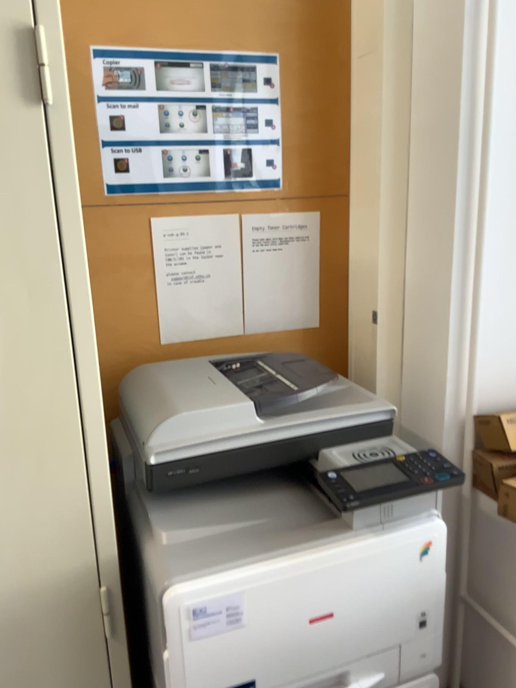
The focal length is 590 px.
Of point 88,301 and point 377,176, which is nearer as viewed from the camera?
point 88,301

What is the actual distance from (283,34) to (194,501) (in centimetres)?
105

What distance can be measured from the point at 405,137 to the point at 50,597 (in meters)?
1.08

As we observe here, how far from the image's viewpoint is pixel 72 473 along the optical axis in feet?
2.86

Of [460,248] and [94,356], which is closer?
[94,356]

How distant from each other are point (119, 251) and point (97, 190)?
14 cm

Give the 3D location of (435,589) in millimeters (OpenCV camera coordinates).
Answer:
(308, 426, 1027)

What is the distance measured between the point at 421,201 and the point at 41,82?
0.78 m

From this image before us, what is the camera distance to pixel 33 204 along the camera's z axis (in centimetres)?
77

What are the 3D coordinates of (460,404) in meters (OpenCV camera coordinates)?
(0.42, 0.13, 1.24)

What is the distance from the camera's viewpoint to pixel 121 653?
0.97 meters

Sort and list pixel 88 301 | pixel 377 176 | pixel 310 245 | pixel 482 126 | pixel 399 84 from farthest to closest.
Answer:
pixel 310 245
pixel 377 176
pixel 399 84
pixel 482 126
pixel 88 301

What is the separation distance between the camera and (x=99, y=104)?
124 centimetres

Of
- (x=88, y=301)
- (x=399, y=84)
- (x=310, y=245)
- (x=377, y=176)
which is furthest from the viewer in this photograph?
(x=310, y=245)

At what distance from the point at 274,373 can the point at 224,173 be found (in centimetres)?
50

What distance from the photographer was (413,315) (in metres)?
1.29

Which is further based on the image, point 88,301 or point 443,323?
point 443,323

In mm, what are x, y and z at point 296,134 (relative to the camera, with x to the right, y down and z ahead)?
(93, -501, 1406)

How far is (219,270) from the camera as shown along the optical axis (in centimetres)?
141

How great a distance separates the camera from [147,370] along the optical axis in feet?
3.88

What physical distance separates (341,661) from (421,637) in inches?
6.2

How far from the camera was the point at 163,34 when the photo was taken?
125 cm

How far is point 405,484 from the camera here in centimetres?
91
